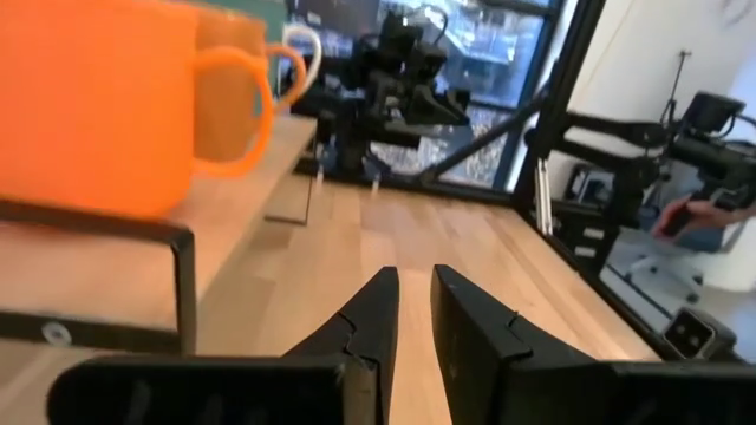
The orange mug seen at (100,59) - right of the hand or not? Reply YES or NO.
NO.
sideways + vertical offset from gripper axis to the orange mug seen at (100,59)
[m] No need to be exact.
Left: 0.11 metres, up: 0.06 metres.
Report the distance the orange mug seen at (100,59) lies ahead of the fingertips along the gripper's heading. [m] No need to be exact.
Approx. 0.05 metres.
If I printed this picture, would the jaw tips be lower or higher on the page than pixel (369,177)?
Lower.
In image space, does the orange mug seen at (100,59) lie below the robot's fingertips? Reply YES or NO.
NO.
